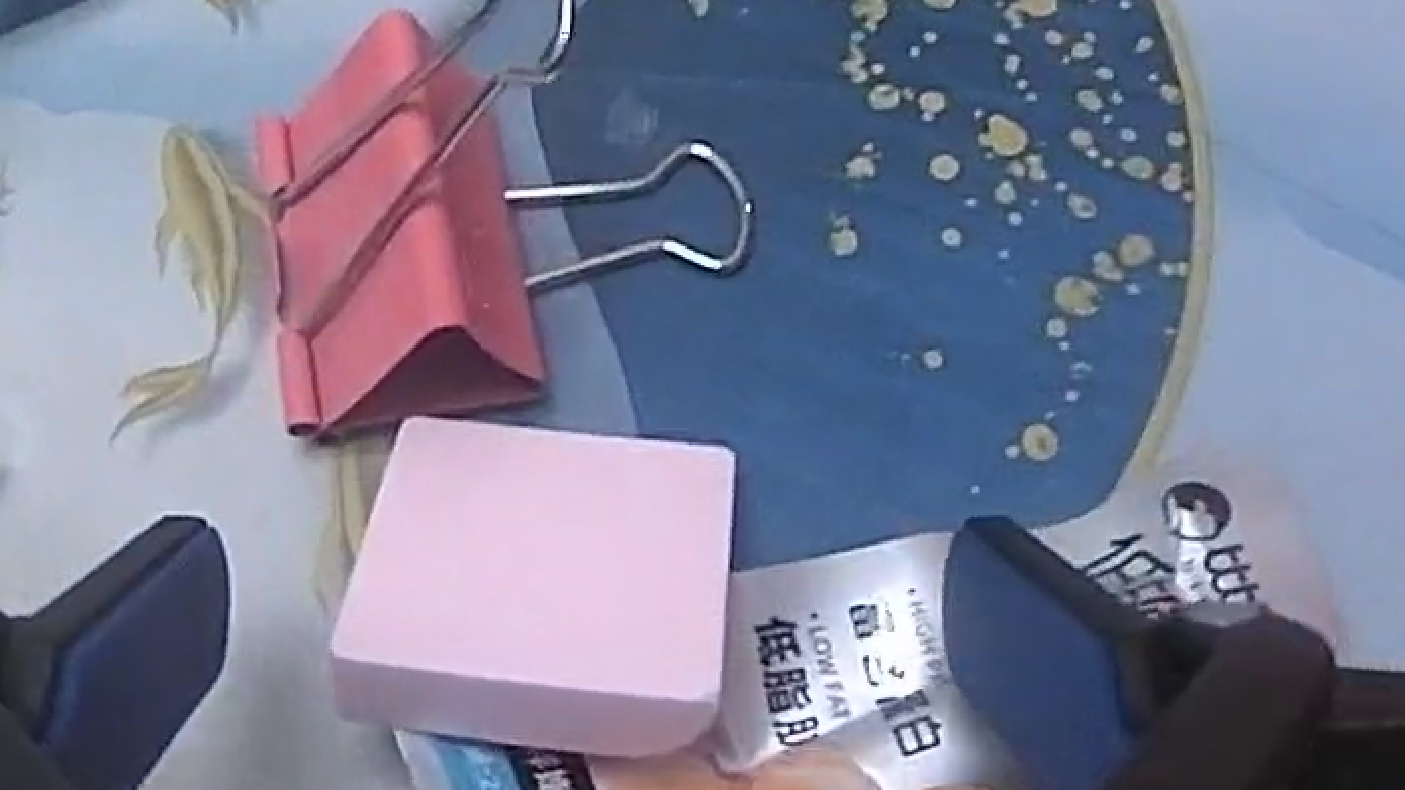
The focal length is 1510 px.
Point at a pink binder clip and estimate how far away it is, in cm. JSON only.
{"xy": [405, 304], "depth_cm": 18.3}
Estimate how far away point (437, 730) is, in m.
0.157
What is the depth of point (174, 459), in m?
0.195
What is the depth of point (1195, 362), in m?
0.200
